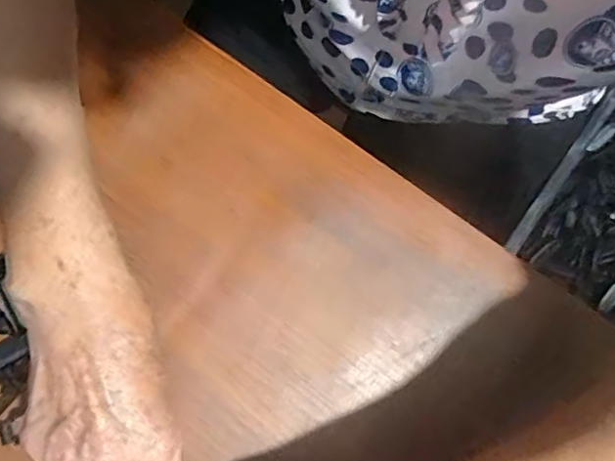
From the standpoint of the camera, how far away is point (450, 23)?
1.053 ft

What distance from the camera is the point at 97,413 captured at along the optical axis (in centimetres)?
24.9

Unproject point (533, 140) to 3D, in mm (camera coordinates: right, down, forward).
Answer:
(192, -82, 507)

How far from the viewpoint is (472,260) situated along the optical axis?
364 millimetres

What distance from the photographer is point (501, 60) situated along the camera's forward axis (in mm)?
329

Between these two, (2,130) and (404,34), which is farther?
(404,34)

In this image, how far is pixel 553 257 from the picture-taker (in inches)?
30.53

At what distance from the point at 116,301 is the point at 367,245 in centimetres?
16.7

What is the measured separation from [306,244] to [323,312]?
0.043 m

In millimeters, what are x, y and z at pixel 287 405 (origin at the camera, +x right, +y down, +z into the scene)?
(-15, 101, 338)

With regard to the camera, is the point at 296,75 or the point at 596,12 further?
the point at 296,75

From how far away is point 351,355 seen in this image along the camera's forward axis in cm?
34.9

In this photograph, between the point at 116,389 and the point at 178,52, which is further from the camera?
the point at 178,52

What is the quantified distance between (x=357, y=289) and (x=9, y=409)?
223mm

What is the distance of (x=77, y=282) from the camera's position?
24.5 cm

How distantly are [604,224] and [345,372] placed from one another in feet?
1.924

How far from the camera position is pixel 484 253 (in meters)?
0.365

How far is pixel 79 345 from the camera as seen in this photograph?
247mm

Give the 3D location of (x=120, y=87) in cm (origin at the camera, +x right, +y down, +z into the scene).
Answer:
(-13.2, -10.1, 36.4)

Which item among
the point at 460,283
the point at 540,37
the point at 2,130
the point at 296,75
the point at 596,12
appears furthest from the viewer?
the point at 296,75

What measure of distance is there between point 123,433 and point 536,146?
0.422 m

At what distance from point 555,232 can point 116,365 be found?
0.676 metres

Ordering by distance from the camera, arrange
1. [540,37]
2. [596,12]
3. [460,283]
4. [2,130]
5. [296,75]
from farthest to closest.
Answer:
[296,75]
[460,283]
[540,37]
[596,12]
[2,130]
